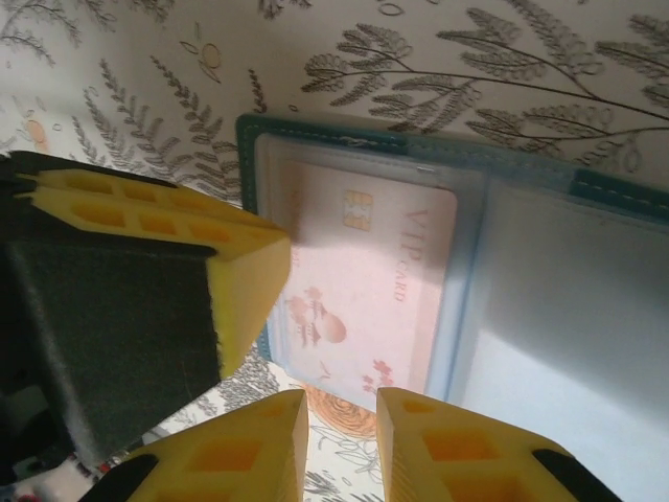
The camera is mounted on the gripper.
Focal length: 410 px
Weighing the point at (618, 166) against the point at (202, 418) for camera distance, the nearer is the point at (618, 166).
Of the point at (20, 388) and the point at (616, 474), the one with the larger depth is the point at (616, 474).
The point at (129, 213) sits 8.9cm from the camera.
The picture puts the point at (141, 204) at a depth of 9.6cm.
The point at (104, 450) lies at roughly 9.0cm from the camera.
